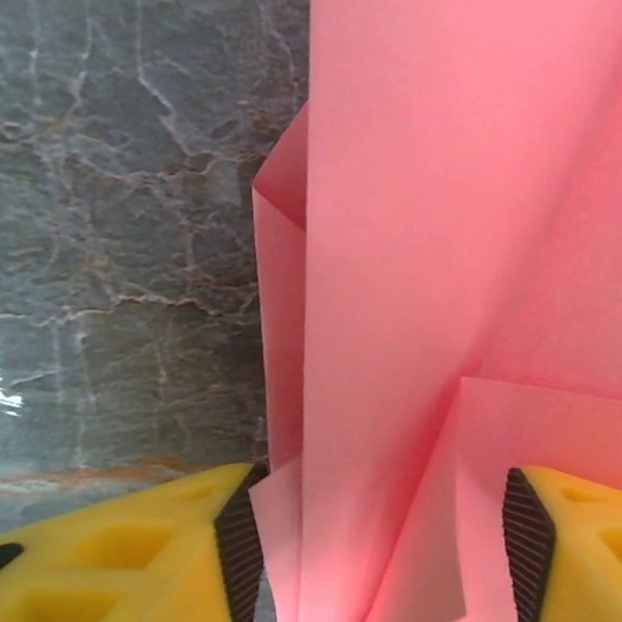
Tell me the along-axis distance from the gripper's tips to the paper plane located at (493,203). 0.9 centimeters
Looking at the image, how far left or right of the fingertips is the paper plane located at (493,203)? 1.5 centimeters to the right
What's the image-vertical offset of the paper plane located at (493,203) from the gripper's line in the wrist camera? 4.8 centimeters up
